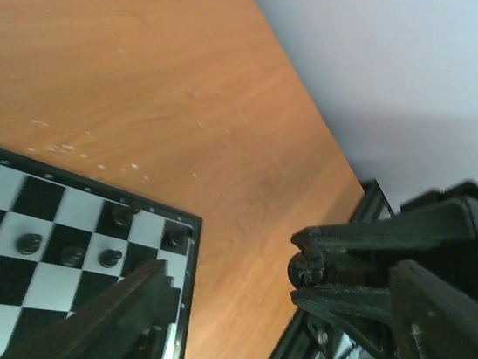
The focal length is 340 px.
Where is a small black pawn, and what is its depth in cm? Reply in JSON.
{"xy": [109, 257], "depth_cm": 29.1}
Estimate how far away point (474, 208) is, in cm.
16.1
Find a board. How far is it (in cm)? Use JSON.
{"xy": [72, 210], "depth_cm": 28.7}
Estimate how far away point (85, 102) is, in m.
0.348
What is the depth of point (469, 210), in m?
0.159
